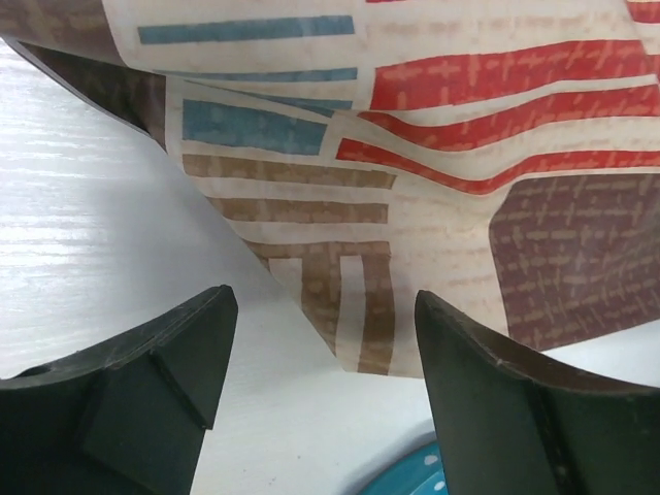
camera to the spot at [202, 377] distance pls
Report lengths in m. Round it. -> ~0.12 m
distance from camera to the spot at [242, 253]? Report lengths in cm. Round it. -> ~15 cm
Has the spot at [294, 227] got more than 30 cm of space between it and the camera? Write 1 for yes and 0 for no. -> 0
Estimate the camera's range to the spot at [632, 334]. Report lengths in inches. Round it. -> ~10 in
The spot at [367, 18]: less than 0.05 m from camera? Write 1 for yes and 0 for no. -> 0
